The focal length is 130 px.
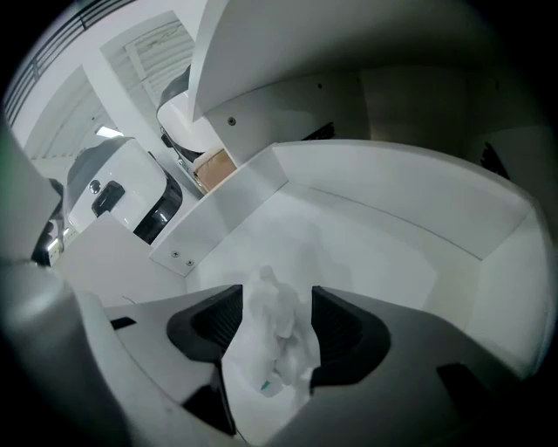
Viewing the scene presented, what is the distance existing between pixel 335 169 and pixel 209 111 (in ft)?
0.668

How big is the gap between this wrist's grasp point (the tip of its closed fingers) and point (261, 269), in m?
0.057

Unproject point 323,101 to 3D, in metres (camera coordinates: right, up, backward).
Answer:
(0.111, 0.303, -0.255)

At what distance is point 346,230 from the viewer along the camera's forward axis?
0.143 metres

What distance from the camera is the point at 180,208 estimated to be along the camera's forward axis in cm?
52.9

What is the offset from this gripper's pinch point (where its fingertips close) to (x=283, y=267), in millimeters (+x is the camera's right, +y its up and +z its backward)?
(12, -1, -43)

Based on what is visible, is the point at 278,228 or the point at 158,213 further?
the point at 158,213

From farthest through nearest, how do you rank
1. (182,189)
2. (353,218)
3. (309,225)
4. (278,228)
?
1. (182,189)
2. (278,228)
3. (309,225)
4. (353,218)

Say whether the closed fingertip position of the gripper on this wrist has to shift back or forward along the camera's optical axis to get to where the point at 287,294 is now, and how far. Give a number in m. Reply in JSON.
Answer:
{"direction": "forward", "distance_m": 0.022}

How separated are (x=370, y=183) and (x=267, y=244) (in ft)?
0.485

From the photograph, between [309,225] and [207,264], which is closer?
[309,225]

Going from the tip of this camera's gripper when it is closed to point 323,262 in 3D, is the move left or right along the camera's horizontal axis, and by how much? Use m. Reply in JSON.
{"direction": "right", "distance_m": 0.054}

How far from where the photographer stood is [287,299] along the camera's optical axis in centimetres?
12.5

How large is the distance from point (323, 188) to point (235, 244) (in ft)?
0.542

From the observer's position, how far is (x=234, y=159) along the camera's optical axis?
0.210 meters

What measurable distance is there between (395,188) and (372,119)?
50.4 cm

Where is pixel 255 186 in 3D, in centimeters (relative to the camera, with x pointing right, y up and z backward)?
(-4.1, 6.3, -22.7)

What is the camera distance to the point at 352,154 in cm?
11.5

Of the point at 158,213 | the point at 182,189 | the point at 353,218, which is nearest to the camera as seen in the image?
the point at 353,218

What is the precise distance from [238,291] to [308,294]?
0.068m

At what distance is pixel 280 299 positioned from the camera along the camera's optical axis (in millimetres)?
127

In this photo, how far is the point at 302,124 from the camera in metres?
0.252

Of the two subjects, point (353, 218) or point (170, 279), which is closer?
point (353, 218)

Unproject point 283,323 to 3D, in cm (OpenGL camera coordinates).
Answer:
(0.5, -9.9, -10.9)

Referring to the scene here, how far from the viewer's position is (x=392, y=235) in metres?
0.113

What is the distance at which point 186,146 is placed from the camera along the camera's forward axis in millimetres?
481

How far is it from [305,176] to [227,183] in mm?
125
